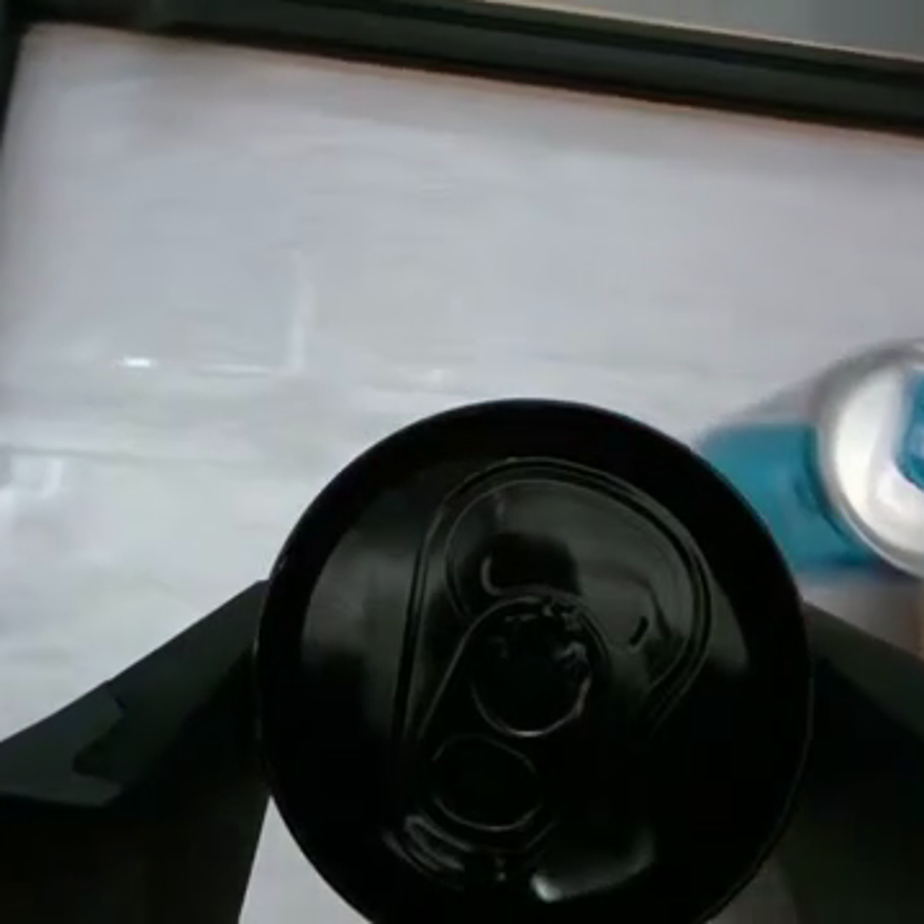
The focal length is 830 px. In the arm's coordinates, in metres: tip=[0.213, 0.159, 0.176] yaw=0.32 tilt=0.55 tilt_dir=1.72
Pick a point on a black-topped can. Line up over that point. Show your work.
Black-topped can: at (530, 653)
Going straight down, the gripper lands at: (486, 615)
Offset right in the image ≈ 0.000 m
Offset up in the image ≈ -0.004 m
Image right, in the arm's axes = (cos(yaw), sin(yaw)) = (cos(0.32), sin(0.32)) = (0.949, 0.315)
Image up, in the arm's axes = (-sin(yaw), cos(yaw)) = (-0.315, 0.949)
Move = offset right × image right + offset up × image up = 0.000 × (0.949, 0.315) + (-0.004) × (-0.315, 0.949) = (0.001, -0.004) m
Target = tip + move = (0.213, 0.159) + (0.001, -0.004) = (0.214, 0.155) m
Length of the move = √(0.001² + (-0.004)²) = 0.004 m
Already lined up (within 0.02 m)? 0.004 < 0.02, so yes
